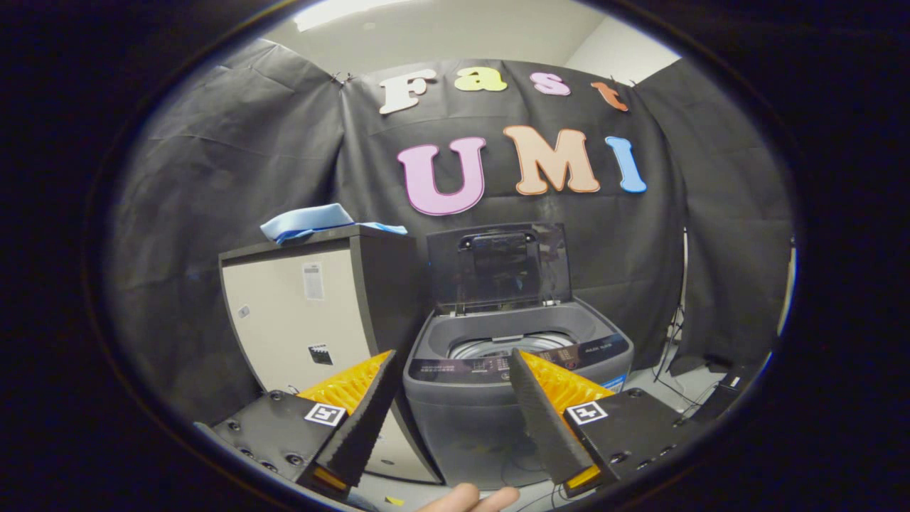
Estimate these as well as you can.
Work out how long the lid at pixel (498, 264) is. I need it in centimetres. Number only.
34.0

